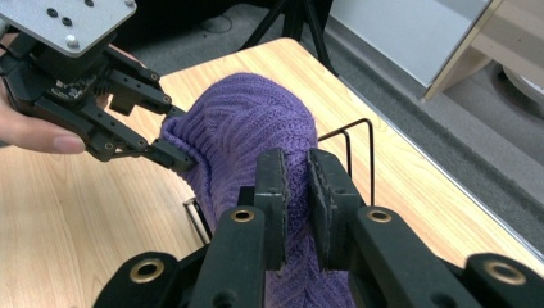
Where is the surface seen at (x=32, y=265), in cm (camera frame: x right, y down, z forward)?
(-26.6, 12.4, 30.9)

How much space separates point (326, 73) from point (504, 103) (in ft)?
4.658

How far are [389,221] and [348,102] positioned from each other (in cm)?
45.6

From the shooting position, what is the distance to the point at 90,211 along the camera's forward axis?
0.349 m

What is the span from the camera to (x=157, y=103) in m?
0.239

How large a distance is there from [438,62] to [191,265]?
1.490 m

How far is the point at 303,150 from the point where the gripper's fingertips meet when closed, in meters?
0.010

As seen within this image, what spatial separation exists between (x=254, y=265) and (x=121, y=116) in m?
0.456

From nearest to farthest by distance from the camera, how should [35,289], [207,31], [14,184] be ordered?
[35,289]
[14,184]
[207,31]

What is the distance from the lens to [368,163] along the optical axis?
0.424m

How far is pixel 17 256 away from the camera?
0.313 metres

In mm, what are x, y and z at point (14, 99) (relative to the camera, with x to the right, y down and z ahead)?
(-160, -34, 173)

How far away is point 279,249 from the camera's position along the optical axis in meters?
0.079

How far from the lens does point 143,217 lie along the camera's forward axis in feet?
1.147

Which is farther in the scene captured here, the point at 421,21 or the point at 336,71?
the point at 336,71

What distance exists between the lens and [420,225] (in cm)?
37.4

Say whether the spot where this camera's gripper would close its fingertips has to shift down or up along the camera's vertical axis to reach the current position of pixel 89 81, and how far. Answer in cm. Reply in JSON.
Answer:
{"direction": "up", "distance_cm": 5.8}

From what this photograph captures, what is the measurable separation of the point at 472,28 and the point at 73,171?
138.3 centimetres

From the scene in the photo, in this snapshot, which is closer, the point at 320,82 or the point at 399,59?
the point at 320,82

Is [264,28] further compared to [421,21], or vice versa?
[264,28]

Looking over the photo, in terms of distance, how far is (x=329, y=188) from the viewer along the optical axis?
81mm

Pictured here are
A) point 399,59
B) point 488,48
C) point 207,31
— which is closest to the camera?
point 488,48

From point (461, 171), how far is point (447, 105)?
0.390 m

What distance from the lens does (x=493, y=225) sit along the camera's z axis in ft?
1.254

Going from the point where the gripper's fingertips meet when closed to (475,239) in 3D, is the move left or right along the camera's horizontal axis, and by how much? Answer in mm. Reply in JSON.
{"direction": "right", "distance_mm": 263}

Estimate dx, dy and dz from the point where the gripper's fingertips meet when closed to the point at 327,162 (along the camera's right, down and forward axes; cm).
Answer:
(1.0, -0.4, -1.7)

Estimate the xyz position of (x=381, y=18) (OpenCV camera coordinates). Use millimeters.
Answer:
(552, -677, 1389)
